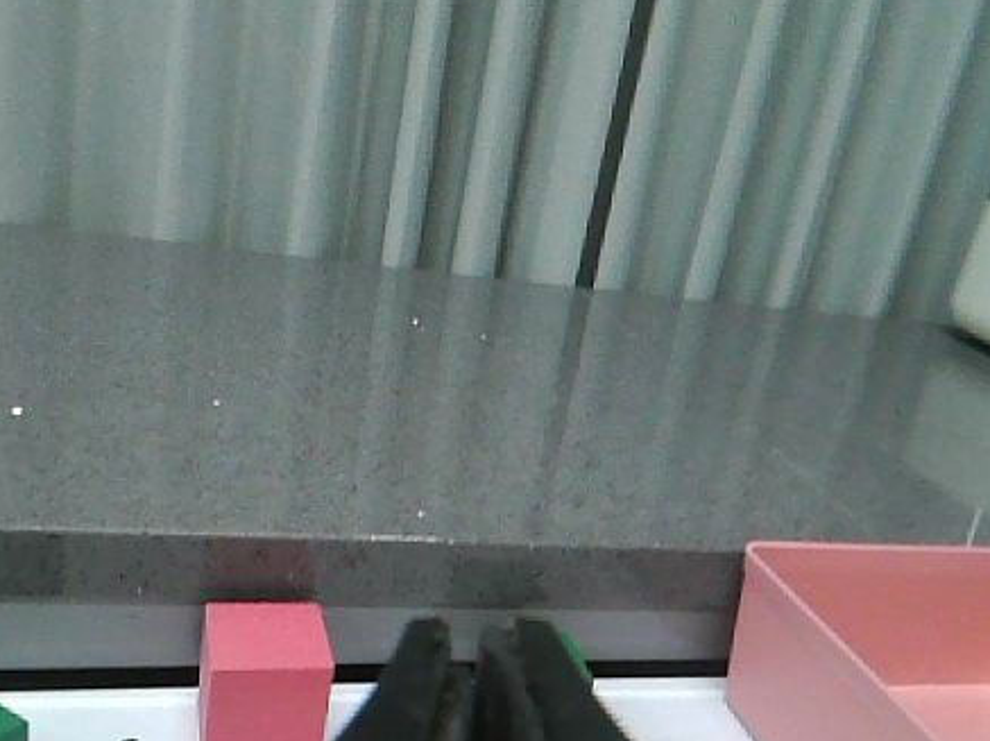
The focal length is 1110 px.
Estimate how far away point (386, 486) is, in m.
0.68
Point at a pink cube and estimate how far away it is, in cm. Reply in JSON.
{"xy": [266, 676], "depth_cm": 54.0}
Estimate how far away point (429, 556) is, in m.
0.62
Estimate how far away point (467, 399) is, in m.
0.84
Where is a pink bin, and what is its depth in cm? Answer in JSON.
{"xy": [979, 717], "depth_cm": 72.6}
